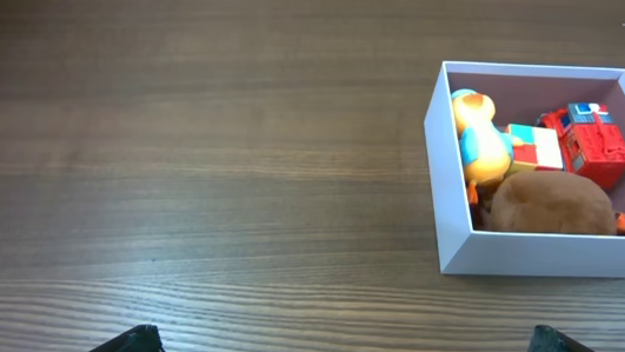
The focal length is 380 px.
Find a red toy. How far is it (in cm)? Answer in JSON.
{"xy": [598, 159], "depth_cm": 35.5}
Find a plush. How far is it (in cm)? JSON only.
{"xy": [546, 201], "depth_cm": 32.2}
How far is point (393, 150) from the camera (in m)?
0.437
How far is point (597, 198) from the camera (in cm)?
31.9
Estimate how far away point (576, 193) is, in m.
0.322
